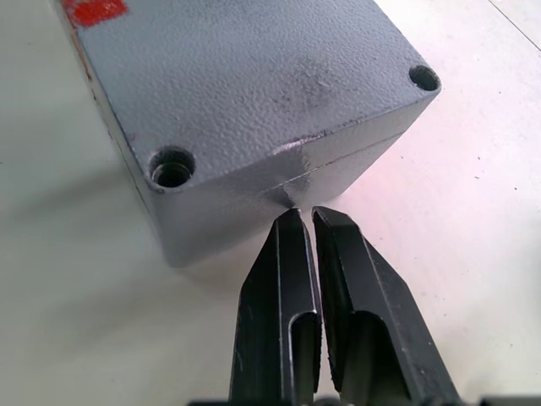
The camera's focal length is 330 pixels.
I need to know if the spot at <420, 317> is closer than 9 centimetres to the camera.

yes

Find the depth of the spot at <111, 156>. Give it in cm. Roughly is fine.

about 12 centimetres

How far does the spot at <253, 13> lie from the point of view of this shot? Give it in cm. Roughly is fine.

about 7 centimetres

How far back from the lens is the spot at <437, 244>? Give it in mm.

about 130 millimetres

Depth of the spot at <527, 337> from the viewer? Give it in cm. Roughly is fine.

about 12 centimetres

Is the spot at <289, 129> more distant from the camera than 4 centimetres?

yes

